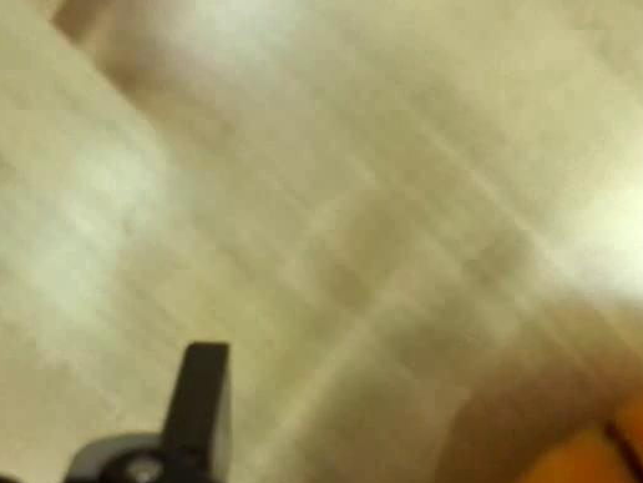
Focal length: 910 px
Input: depth of pixel (386, 313)
Answer in m.
Output: 0.204 m.
Input: please estimate depth for pixel (613, 403)
Answer in m.
Output: 0.211 m.
Input: please estimate depth for pixel (385, 256)
Answer in m.
Output: 0.203 m.
Input: Camera-to-pixel (489, 265) range (m)?
Output: 0.206 m.
Input: From where this photo was taken, how far away is pixel (486, 229) (m)?
Output: 0.205 m.
Input: What's the range from the camera to pixel (404, 282) (m)?
Output: 0.204 m.
Input: I want to know how far pixel (315, 225) is from the camera. Answer in m.
Output: 0.201 m.
